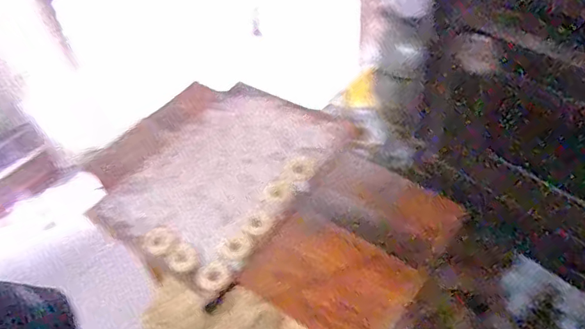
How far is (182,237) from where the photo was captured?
3.994ft

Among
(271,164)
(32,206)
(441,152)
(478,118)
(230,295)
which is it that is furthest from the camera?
(32,206)

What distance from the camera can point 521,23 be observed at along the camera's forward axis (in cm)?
92.5

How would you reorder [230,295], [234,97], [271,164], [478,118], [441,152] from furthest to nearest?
[230,295] → [234,97] → [271,164] → [441,152] → [478,118]

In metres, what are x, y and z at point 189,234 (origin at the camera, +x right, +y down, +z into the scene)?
(-0.247, 0.167, 1.228)

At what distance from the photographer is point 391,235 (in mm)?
1190

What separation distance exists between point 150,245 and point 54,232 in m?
0.988

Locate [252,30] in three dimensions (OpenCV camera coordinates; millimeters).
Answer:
(-198, -663, 2542)

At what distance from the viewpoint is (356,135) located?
56.42 inches

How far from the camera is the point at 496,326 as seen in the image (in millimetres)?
1437

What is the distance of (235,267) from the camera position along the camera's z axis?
1.149 metres

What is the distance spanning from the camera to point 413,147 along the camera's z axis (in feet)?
4.339

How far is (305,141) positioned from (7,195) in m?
1.153

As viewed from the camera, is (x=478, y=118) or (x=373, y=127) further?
(x=373, y=127)

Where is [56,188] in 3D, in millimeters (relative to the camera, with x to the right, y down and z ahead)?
(-931, 94, 2025)

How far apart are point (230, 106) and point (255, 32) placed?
4.002ft

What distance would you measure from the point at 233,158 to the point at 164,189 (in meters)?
0.191

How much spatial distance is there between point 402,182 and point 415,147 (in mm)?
101

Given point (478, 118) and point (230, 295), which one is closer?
point (478, 118)

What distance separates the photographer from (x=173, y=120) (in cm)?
147.0

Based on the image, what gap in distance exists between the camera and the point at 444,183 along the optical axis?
1.171 meters

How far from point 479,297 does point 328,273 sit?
52.0 centimetres

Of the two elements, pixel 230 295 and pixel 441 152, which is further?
pixel 230 295
